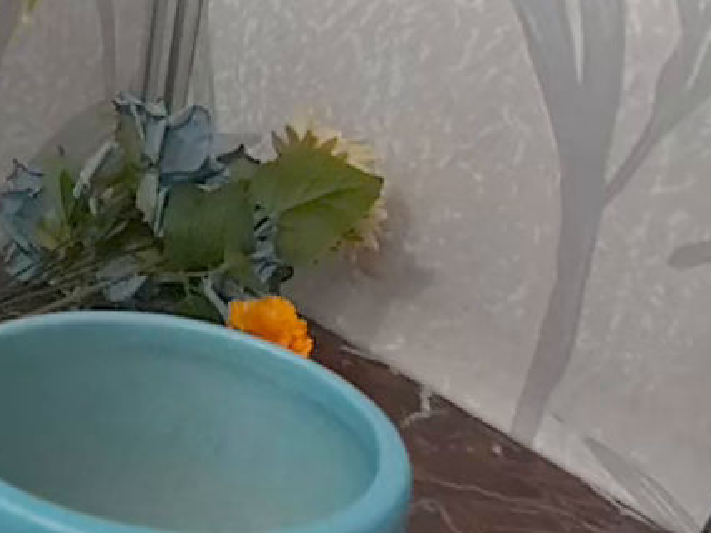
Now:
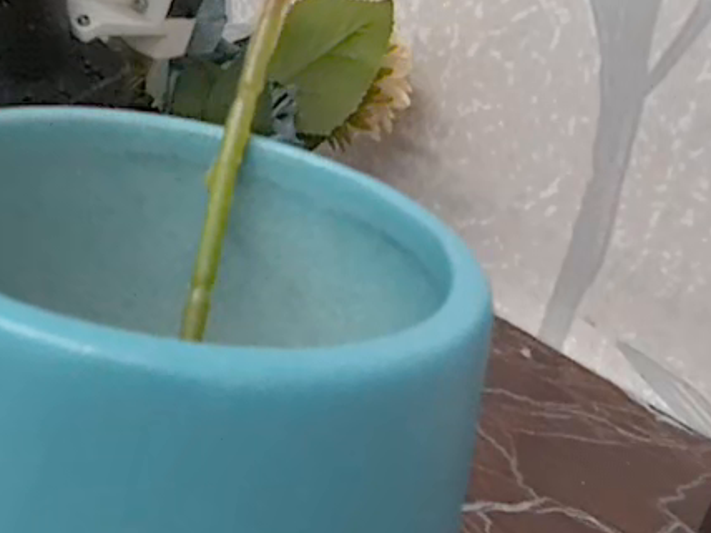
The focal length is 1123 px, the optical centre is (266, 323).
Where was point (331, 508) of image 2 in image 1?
out of view
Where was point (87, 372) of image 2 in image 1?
out of view
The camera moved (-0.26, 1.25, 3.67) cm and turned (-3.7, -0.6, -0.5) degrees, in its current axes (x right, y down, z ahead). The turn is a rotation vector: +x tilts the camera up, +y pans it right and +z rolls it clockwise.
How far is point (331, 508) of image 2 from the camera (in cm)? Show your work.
Same point in image 1: out of view, so can't triangulate
Estimated depth ≈ 10.0 cm
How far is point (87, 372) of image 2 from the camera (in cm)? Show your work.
Same point in image 1: out of view, so can't triangulate
Estimated depth ≈ 9.2 cm
